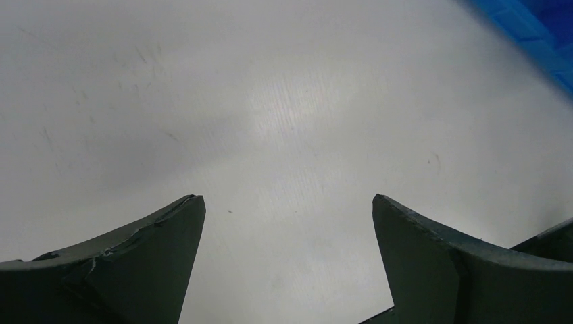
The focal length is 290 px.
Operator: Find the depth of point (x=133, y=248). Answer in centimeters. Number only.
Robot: 8.2
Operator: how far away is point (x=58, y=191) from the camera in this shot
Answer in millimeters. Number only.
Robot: 328
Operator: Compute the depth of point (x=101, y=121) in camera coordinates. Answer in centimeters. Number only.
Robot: 32.1
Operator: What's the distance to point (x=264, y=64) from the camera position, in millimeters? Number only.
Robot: 351
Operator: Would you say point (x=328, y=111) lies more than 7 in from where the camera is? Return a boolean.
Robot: True
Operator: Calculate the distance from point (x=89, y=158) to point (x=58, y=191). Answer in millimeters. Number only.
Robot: 52
